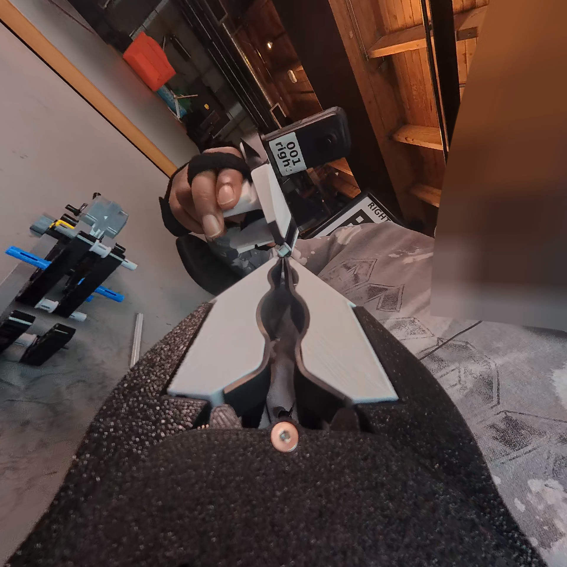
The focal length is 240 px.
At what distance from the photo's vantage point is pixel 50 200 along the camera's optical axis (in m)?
0.22

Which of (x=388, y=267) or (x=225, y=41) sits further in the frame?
(x=225, y=41)

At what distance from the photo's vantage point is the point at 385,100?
11.867 feet

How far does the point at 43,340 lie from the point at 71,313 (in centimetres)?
3.6

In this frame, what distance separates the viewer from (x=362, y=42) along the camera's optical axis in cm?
313.4

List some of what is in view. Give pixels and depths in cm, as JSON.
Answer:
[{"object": "thin grey rod", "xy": [136, 337], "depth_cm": 18.8}, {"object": "partly built model", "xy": [76, 260], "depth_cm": 12.9}]

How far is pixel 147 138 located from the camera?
1.741ft

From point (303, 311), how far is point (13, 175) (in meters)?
0.28

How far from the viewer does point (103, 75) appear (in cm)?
59.6

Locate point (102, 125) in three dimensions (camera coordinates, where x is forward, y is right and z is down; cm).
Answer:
(45.3, -34.5, -30.2)

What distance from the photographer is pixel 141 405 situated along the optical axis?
6.1cm

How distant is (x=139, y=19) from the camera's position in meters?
3.68

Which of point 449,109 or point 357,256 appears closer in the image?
point 357,256

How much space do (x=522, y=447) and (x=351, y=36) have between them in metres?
4.44

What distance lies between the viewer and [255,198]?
0.17 meters

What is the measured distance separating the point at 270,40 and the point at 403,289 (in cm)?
644.6

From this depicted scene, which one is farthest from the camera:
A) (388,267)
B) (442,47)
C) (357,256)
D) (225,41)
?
(225,41)

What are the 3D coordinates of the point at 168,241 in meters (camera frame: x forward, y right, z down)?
(0.354, -0.171, -0.063)
